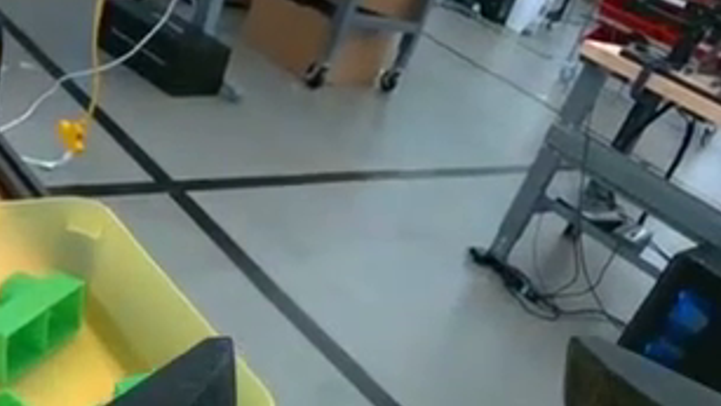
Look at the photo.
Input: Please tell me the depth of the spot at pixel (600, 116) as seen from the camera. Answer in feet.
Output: 9.5 ft
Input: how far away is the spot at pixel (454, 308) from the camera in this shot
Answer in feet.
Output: 7.6 ft
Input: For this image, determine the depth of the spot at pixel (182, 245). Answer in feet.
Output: 6.9 ft
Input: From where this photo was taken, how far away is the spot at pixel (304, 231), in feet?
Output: 7.9 ft
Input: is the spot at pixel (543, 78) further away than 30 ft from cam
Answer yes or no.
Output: no
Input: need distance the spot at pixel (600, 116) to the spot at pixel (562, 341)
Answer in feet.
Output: 3.1 ft
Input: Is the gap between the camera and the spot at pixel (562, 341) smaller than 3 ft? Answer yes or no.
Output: no
